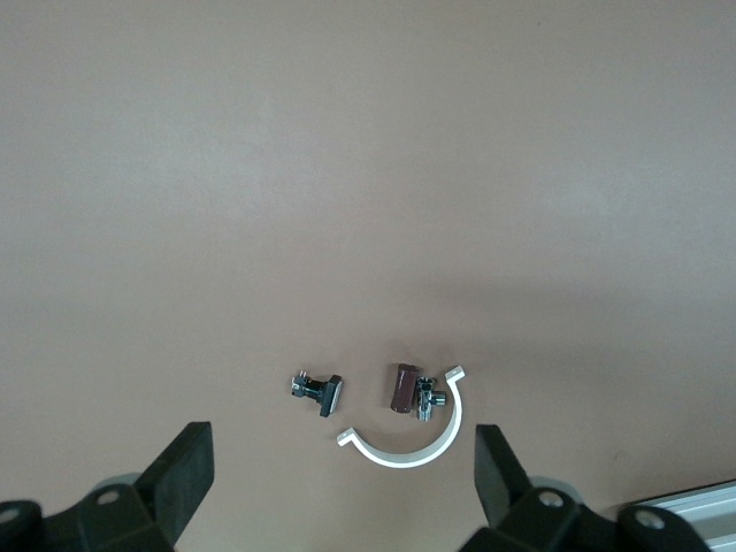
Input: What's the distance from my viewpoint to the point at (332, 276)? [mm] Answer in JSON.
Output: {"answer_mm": 599}
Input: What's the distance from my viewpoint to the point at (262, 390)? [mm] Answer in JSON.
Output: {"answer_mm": 620}
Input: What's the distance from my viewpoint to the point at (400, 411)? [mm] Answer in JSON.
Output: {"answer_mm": 601}
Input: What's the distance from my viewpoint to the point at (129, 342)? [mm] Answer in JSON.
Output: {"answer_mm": 607}
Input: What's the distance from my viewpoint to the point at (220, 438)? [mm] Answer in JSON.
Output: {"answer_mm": 629}
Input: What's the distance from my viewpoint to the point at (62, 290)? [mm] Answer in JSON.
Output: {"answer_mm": 595}
